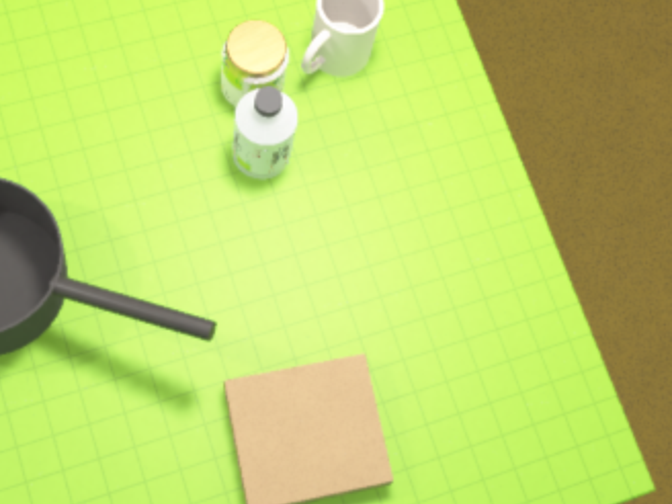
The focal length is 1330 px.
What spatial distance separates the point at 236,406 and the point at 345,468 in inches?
5.11

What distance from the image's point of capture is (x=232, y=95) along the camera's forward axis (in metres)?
1.51

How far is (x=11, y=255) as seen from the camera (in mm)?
1454

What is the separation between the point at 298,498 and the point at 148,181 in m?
0.39

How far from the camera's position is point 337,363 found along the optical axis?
1428 mm

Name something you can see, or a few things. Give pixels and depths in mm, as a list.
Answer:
- box (306, 433): 1401 mm
- bottle (265, 132): 1410 mm
- mug (349, 13): 1559 mm
- jar (253, 60): 1447 mm

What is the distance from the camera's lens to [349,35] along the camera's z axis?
1466 mm

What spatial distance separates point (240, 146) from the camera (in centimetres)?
145.5

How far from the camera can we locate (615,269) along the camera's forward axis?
235.7 centimetres

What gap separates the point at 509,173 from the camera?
5.083 ft

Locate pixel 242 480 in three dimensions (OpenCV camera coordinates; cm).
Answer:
(-9.5, 23.4, 138.3)

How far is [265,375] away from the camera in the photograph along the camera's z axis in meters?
1.42

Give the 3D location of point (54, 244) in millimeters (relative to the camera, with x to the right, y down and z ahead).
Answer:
(-305, -8, 1462)
